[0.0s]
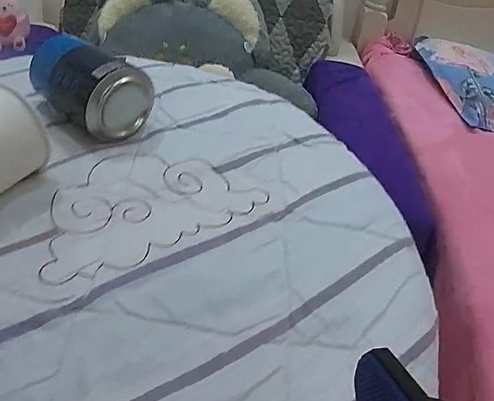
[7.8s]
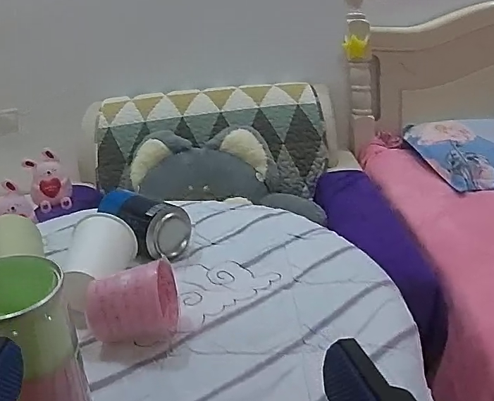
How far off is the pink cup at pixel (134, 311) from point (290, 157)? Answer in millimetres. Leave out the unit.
902
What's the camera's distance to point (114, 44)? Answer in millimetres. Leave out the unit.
1283
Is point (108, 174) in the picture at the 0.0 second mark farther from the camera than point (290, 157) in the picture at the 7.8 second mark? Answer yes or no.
No.
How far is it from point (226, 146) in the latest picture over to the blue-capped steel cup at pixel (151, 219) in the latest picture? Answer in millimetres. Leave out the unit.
679
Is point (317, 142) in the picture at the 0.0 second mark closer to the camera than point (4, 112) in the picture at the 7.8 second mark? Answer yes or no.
Yes.
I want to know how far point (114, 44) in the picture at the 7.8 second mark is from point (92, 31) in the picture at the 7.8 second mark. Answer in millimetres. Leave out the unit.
89
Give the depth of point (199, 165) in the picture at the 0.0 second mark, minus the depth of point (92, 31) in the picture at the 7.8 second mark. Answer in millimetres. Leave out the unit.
-948
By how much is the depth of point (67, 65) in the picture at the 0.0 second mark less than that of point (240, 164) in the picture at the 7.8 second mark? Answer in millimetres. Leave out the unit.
780
